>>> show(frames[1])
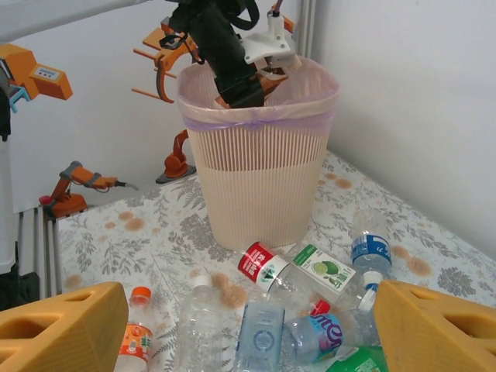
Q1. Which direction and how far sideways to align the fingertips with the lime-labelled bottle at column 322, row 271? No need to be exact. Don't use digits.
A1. Right by twelve centimetres.

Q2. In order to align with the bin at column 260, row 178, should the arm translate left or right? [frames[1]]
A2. Right.

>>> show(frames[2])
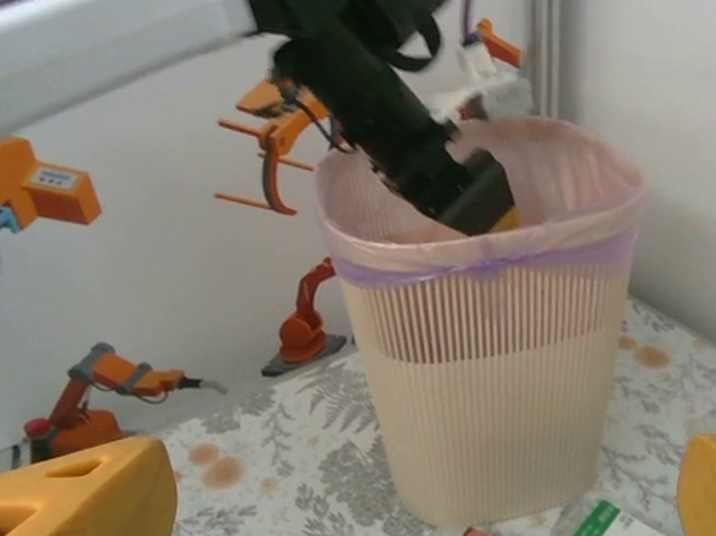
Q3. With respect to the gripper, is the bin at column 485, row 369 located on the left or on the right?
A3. Right.

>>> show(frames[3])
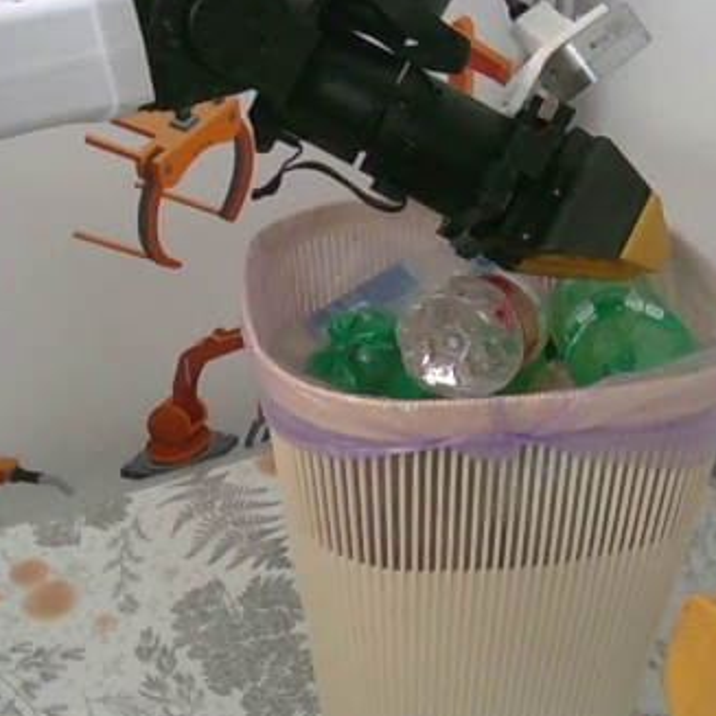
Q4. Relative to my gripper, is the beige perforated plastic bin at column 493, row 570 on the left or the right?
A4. Right.

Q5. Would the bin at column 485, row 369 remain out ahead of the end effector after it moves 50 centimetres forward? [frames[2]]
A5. Nope.

